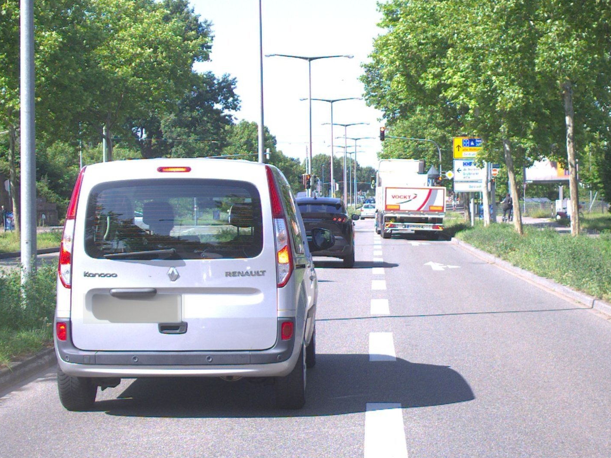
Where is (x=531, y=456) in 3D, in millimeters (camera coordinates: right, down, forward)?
(1331, 1333, 8676)

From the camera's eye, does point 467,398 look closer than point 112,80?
Yes

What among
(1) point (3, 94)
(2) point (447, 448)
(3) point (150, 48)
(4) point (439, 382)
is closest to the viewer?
(2) point (447, 448)

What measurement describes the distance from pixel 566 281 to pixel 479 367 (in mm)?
12633

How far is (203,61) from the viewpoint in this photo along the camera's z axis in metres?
72.3

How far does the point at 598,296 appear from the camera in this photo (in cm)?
2155

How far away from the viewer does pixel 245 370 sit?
935 centimetres

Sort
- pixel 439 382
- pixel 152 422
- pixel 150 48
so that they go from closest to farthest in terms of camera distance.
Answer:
pixel 152 422, pixel 439 382, pixel 150 48

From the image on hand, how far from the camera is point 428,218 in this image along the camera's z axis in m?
62.1

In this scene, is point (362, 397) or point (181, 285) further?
point (362, 397)

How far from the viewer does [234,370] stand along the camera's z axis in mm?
9308

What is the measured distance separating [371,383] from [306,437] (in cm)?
283

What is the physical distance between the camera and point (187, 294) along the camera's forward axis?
30.8 feet

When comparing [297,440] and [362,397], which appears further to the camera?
[362,397]

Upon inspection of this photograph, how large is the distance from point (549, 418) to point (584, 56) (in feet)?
81.2

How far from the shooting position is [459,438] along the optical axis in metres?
9.30

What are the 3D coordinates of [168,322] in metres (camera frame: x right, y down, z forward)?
(-0.86, 0.58, 9.29)

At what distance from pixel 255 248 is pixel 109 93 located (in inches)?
2376

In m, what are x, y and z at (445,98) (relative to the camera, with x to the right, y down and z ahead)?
(6.50, -6.03, 68.39)

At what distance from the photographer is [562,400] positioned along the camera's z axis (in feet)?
36.3

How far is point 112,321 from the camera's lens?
9.42 meters

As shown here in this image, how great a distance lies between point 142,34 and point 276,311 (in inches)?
2333

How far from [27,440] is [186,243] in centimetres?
164
